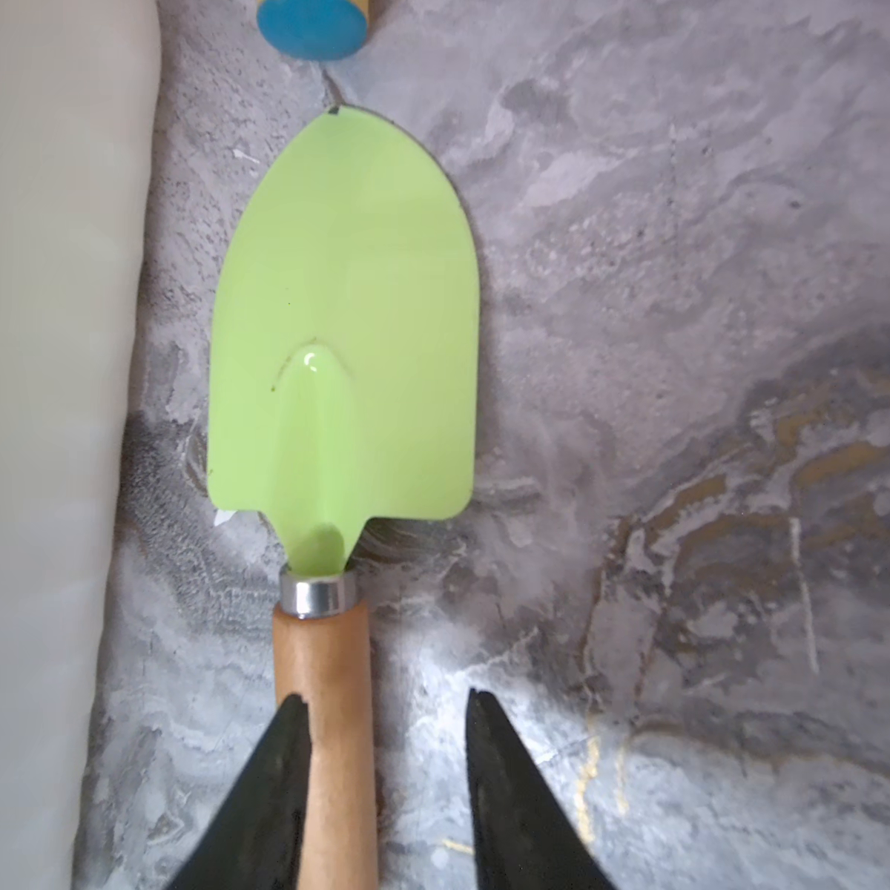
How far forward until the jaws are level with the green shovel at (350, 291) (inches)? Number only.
2.2

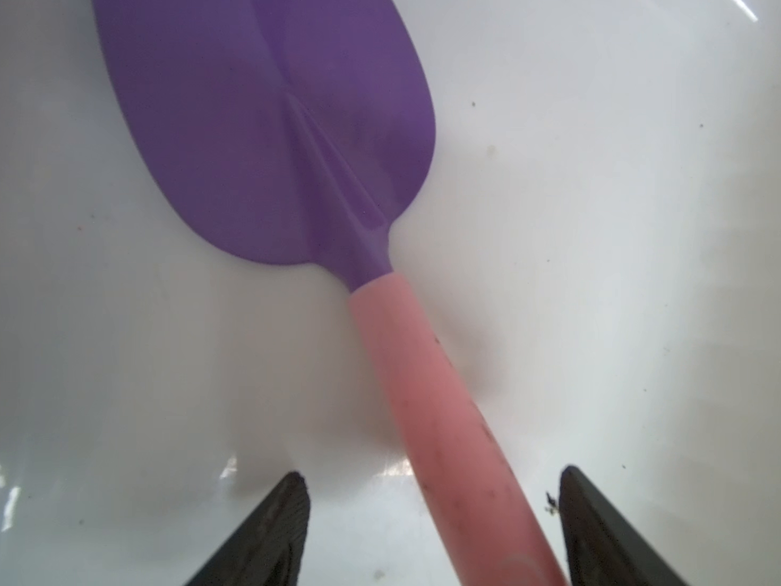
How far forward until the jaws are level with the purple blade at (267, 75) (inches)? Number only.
1.7

